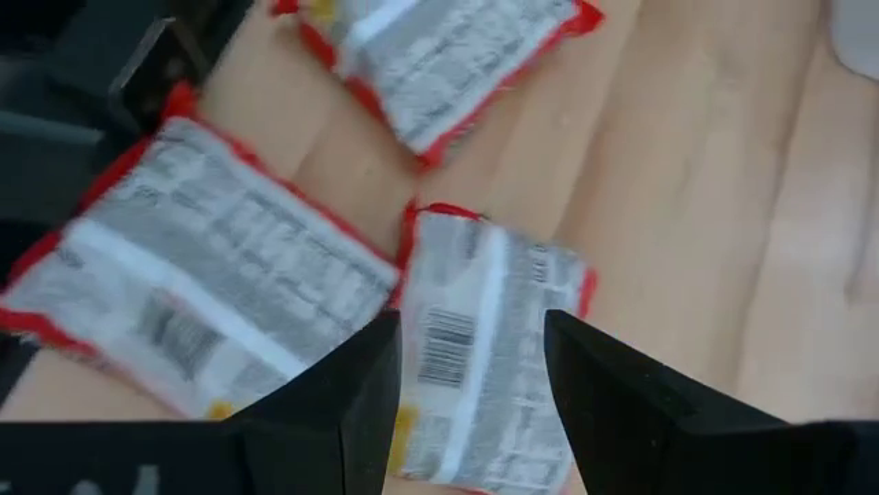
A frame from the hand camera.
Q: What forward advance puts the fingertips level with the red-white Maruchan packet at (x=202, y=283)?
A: 4.7 cm
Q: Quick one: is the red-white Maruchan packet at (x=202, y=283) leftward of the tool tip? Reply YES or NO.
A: YES
